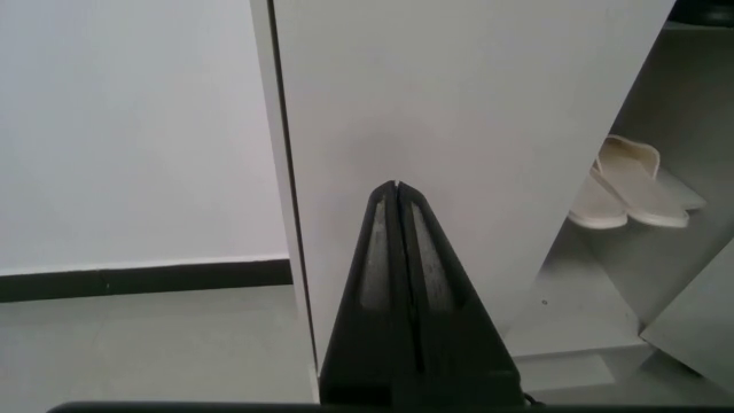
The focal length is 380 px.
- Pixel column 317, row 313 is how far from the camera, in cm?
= 36.6
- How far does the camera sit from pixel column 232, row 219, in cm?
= 62.9
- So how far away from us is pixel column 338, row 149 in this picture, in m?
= 0.250
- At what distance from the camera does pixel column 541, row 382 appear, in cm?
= 59.9
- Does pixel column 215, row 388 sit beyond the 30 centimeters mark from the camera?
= Yes
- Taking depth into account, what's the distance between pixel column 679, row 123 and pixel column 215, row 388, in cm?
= 75.4
